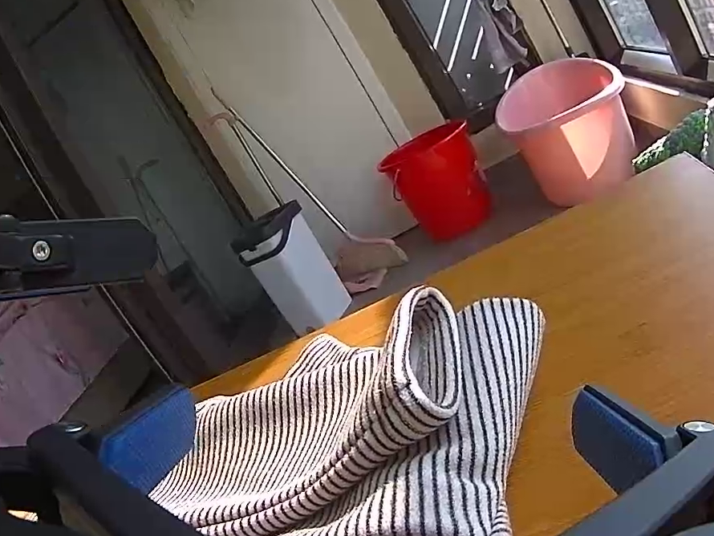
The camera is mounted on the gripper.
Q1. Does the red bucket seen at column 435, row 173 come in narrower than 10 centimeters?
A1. No

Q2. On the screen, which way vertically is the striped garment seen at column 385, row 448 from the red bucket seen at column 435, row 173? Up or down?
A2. Down

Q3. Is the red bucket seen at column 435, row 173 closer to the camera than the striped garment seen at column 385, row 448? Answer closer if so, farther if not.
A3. Farther

